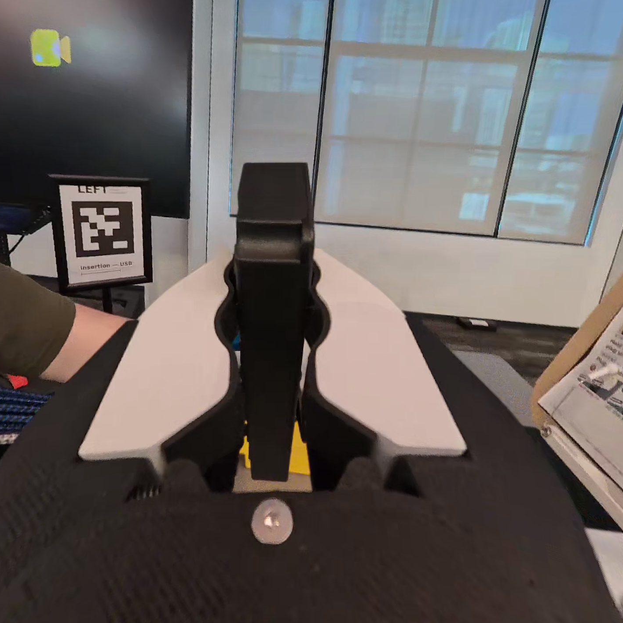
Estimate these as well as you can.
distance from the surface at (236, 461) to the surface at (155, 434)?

0.41 meters

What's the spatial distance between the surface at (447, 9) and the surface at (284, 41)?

1.21 meters

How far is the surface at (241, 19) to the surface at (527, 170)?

2.55 meters

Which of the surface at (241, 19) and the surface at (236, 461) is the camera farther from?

The surface at (241, 19)

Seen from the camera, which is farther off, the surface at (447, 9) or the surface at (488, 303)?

The surface at (488, 303)

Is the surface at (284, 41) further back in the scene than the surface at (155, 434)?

Yes

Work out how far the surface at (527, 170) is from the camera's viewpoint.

2.91 meters

